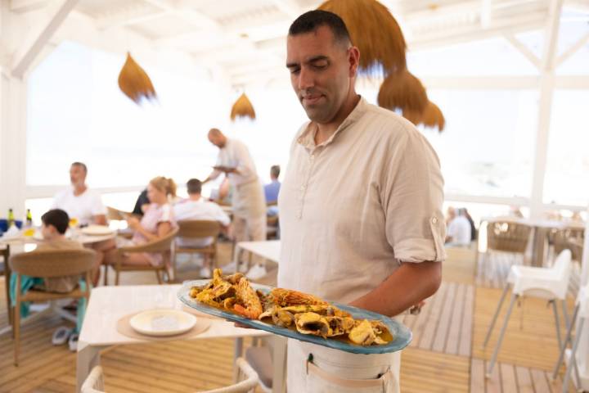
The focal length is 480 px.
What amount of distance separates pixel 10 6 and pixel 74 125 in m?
1.79

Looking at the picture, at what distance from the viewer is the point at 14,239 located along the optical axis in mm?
3787

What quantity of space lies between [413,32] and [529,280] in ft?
23.5

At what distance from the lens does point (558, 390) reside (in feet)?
11.0

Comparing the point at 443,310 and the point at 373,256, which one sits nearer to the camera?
the point at 373,256

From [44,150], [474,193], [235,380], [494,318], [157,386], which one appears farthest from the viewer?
[474,193]

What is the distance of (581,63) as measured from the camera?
8.67 metres

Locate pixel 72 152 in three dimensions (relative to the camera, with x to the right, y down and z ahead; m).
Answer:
(-3.23, -0.64, 6.95)

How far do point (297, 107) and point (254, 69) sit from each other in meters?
1.34

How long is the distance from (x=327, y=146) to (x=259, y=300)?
461 millimetres

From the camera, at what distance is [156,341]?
177cm

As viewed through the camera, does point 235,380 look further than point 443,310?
No

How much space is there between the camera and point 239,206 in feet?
19.8

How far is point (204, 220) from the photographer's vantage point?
5.30 metres

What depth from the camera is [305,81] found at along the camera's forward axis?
1.20m

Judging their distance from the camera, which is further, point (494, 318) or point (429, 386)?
point (494, 318)

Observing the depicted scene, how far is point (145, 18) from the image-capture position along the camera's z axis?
255 inches

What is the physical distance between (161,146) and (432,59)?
222 inches

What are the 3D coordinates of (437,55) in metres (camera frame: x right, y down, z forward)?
(2.87, -2.84, 9.64)

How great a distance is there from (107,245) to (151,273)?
1.30m

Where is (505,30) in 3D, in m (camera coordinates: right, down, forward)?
(3.98, -3.13, 9.04)

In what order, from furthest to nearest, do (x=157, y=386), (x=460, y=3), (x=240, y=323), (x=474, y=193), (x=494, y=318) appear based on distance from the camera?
(x=474, y=193), (x=460, y=3), (x=494, y=318), (x=157, y=386), (x=240, y=323)

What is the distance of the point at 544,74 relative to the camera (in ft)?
28.6
